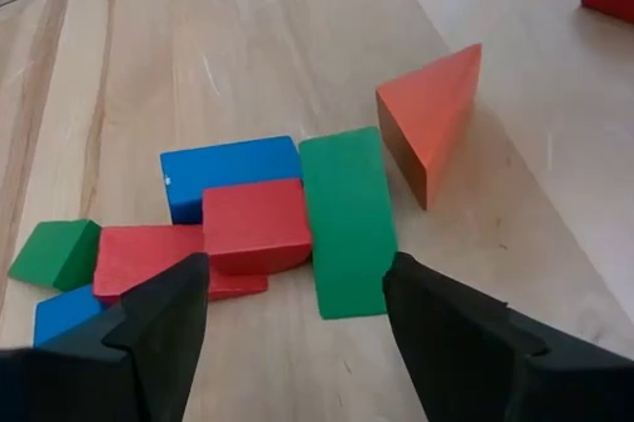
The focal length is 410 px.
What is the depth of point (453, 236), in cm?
14.7
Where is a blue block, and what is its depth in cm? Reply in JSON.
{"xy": [72, 307], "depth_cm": 15.5}
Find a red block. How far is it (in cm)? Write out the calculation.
Position in the image: (253, 213)
Endpoints: (205, 235), (306, 222)
Apparent span = √((306 - 205)² + (235 - 222)²) = 102 px
True span ≈ 3.7 cm
Distance from the camera = focal length · true span / apparent span = 410 · 3.7 / 102 = 14.9 cm
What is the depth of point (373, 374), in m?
0.13
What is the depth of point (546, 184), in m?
0.15
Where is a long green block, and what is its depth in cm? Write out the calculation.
Position in the image: (349, 205)
Endpoints: (340, 134), (362, 316)
Apparent span = √((362 - 340)² + (316 - 134)²) = 183 px
True span ≈ 6.5 cm
Distance from the camera = focal length · true span / apparent span = 410 · 6.5 / 183 = 14.6 cm
